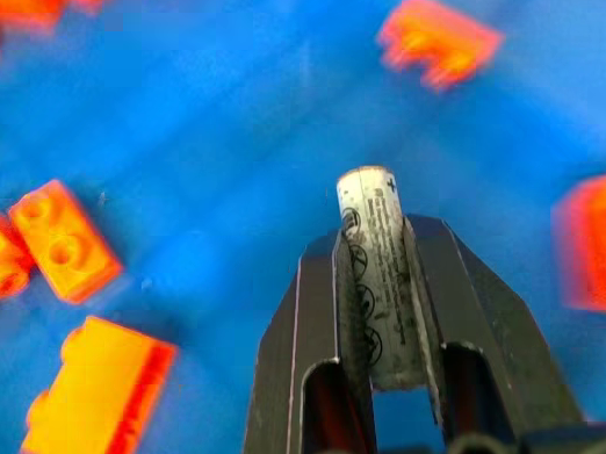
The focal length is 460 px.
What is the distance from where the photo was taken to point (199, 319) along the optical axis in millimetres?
130

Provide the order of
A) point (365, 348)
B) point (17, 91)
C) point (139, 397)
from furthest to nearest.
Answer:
point (17, 91), point (139, 397), point (365, 348)

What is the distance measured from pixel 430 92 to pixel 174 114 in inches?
3.35

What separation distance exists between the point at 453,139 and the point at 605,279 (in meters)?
0.058

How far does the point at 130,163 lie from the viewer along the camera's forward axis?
14.8cm

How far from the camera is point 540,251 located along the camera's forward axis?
126 mm

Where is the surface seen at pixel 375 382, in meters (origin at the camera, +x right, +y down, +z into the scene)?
(0.014, 0.029, 0.086)

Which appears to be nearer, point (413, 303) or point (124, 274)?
point (413, 303)

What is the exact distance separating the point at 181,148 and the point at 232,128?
0.018m

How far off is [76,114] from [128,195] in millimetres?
38

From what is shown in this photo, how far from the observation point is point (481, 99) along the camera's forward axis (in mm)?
146

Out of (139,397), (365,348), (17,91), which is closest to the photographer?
(365,348)

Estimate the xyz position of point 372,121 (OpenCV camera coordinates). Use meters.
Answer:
(0.022, -0.034, 0.146)

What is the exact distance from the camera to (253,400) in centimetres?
6.4

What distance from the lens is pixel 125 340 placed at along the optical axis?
116 millimetres

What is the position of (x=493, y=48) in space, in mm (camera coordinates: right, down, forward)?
(63, -59, 145)

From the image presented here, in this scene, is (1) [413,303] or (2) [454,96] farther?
(2) [454,96]

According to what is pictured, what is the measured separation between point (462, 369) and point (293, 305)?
28 millimetres

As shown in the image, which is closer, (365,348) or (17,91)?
(365,348)

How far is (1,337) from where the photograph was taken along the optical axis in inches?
5.11

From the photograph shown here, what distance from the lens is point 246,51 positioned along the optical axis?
15.8 cm

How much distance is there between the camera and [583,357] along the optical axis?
0.378ft

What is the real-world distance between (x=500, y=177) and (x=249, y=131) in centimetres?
8.0
